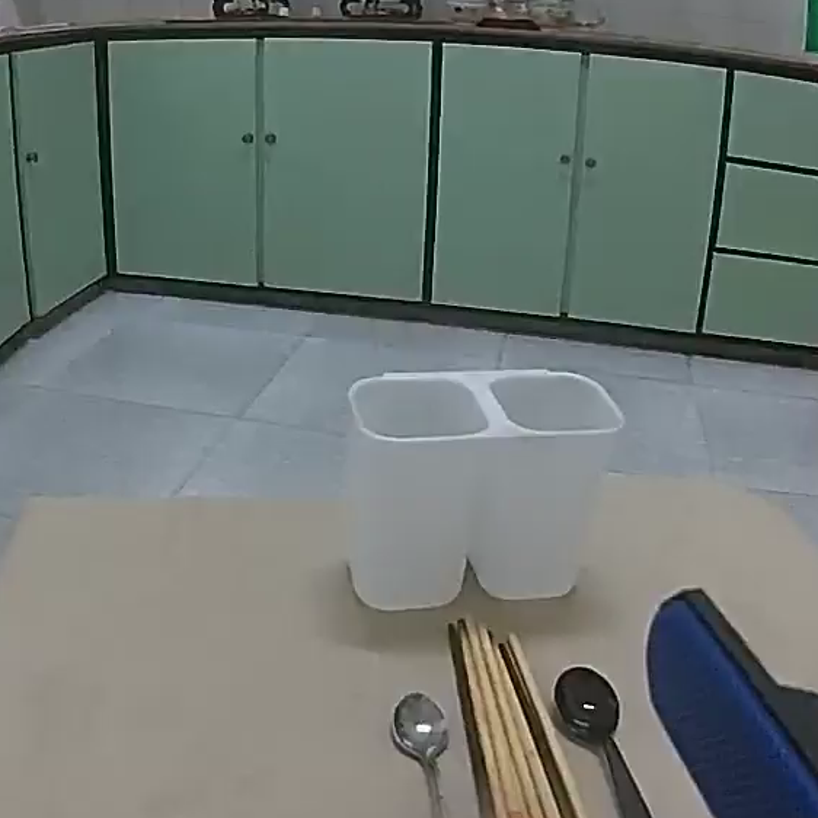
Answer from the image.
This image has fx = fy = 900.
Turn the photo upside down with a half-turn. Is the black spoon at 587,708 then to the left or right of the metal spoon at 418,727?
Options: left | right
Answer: left
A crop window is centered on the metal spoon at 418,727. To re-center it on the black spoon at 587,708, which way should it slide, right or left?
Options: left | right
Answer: right
